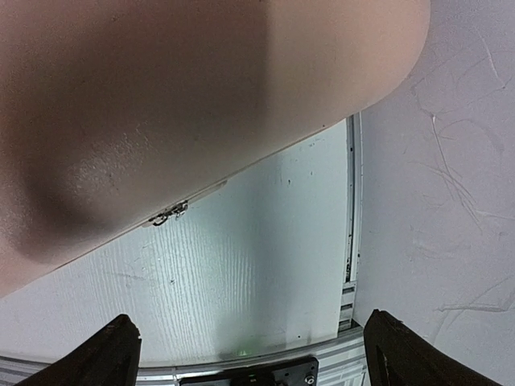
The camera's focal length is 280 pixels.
In this shot, the vertical image direction of the pink shell @ x=160, y=105 with respect to the metal rail @ x=351, y=240 is up.
Keeping the gripper fixed, to line up with it the metal rail @ x=351, y=240 would have to be pushed in this view to the left.
The pink shell @ x=160, y=105 sits, compared with the metal rail @ x=351, y=240, to the left in the photo.
